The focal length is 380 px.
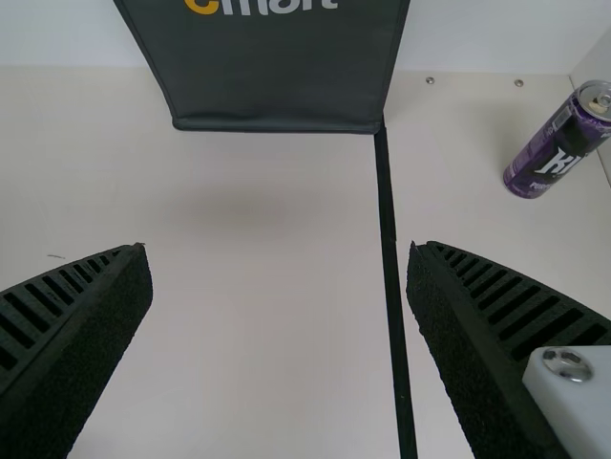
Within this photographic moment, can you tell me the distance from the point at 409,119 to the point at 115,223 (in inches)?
17.00

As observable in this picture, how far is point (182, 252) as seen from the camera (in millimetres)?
460

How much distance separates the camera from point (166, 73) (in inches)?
18.02

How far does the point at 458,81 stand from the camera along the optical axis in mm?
586

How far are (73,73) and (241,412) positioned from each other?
0.563 m

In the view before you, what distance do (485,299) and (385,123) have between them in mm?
500

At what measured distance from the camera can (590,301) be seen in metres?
0.443

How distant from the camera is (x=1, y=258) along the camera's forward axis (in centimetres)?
45.4

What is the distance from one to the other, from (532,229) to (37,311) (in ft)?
1.743

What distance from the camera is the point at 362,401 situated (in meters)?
0.393

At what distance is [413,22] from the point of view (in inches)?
20.53

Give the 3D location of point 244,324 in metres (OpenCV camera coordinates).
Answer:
(-0.070, 0.108, 0.425)

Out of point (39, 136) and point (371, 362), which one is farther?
point (39, 136)

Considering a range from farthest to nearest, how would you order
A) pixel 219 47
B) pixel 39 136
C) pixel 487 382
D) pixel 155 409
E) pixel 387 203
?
pixel 39 136 > pixel 387 203 > pixel 219 47 > pixel 155 409 > pixel 487 382

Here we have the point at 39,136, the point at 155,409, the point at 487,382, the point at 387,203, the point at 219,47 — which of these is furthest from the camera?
the point at 39,136

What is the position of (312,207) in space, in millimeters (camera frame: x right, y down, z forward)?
(8, -27, 488)

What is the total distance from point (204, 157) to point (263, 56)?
6.35 inches

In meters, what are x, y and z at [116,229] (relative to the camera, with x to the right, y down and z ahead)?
(-0.240, 0.001, 0.472)

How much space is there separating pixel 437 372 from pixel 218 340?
243 millimetres

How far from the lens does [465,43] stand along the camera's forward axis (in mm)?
549

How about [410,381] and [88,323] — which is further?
[410,381]

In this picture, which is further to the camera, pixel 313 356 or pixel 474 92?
pixel 474 92

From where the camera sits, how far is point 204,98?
49.4 cm
